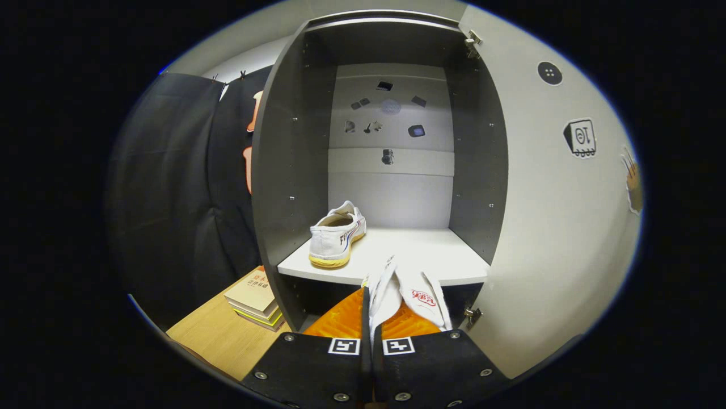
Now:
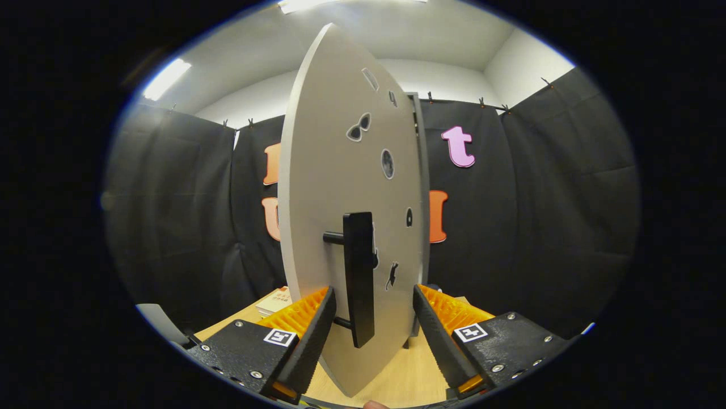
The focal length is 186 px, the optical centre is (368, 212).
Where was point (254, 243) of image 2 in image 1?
[233, 207]
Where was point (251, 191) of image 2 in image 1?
[232, 143]
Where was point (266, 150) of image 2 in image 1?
[255, 96]
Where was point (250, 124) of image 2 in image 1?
[242, 76]
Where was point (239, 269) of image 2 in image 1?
[214, 242]
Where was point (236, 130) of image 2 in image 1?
[225, 84]
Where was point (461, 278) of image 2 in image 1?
hidden
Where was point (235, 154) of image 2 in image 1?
[220, 106]
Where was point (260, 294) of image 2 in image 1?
[239, 275]
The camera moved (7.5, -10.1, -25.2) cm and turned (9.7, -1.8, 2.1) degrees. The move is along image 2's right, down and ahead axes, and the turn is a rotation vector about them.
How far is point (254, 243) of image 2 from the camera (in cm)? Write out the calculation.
Same point in image 1: (233, 207)
Lens distortion: too large to triangulate
Depth ≈ 97.7 cm
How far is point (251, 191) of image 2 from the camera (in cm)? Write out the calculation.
Same point in image 1: (232, 143)
Lens distortion: too large to triangulate
Depth ≈ 99.8 cm
